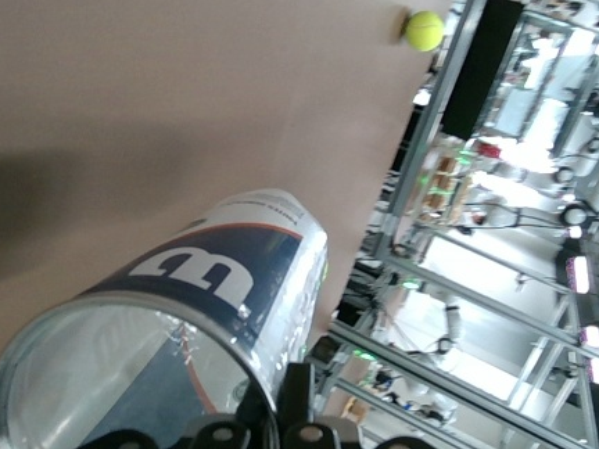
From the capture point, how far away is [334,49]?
66.0 centimetres

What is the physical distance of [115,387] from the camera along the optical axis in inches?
7.97

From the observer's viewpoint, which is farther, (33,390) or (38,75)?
(38,75)

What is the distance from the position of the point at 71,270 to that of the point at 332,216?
2.228ft

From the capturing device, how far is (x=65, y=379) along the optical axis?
0.608 ft

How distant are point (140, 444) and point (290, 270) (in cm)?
10.3

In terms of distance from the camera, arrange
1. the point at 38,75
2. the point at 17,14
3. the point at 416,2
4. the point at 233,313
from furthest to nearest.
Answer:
the point at 416,2 → the point at 38,75 → the point at 17,14 → the point at 233,313

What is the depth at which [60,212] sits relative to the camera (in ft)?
1.122

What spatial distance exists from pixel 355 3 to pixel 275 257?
0.539 metres

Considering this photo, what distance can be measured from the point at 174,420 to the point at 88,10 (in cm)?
22.2

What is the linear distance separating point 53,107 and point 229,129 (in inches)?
8.52

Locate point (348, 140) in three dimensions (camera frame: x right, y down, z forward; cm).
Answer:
(8.3, -14.0, 89.4)

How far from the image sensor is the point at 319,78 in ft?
2.138

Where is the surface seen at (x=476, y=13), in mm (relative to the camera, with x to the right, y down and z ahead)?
(596, -713, 1770)

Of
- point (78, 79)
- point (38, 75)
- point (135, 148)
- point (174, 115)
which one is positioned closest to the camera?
point (38, 75)

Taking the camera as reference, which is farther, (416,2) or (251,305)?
(416,2)

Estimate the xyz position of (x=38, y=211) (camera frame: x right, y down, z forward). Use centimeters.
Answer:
(-15.6, -0.8, 32.4)

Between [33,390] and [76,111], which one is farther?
[76,111]

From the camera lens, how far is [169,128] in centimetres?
41.1

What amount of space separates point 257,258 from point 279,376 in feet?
0.192

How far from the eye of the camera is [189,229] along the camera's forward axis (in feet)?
0.724

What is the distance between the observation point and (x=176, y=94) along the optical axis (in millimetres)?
402

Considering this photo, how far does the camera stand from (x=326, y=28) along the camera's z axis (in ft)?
1.997
